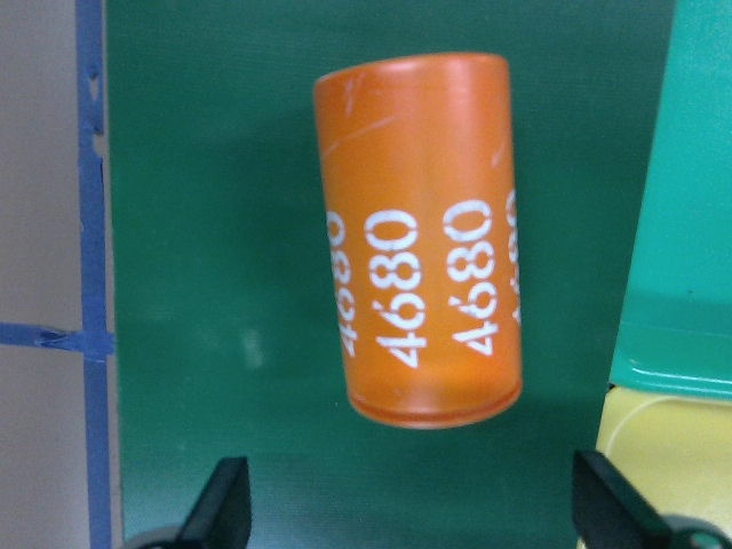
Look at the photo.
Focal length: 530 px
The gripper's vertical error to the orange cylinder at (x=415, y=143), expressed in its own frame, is 0.091 m up.
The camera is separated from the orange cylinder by 0.112 m.
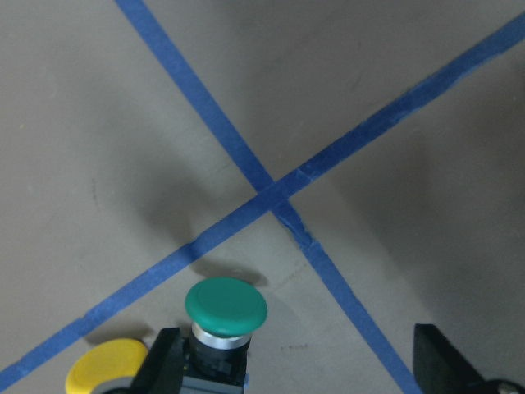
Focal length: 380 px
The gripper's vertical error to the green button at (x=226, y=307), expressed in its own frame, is 0.007 m up.
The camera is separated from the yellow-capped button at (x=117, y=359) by 0.183 m.
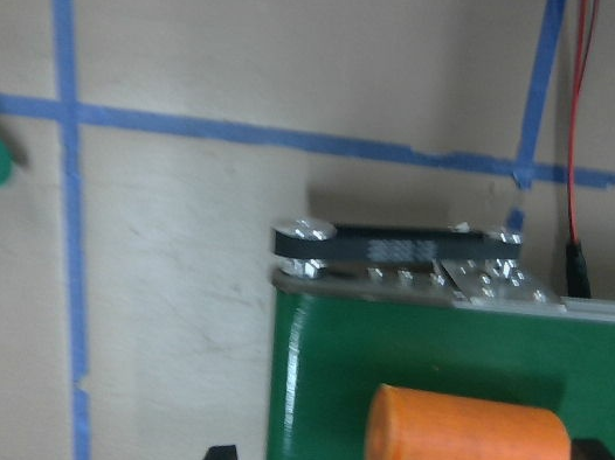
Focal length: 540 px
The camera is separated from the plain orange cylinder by 0.244 m.
